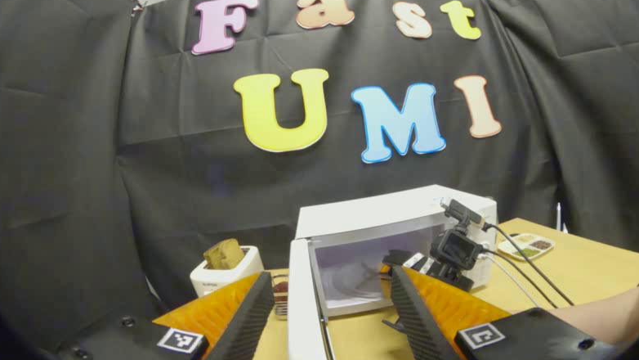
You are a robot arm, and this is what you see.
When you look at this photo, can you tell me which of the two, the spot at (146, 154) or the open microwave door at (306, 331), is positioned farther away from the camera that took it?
the spot at (146, 154)
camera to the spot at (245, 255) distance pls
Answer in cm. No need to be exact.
~66 centimetres
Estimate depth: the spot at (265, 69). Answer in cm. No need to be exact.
~90 centimetres
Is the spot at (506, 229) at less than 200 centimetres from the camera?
yes
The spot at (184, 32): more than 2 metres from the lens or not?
no
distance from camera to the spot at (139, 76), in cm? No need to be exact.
~80 centimetres
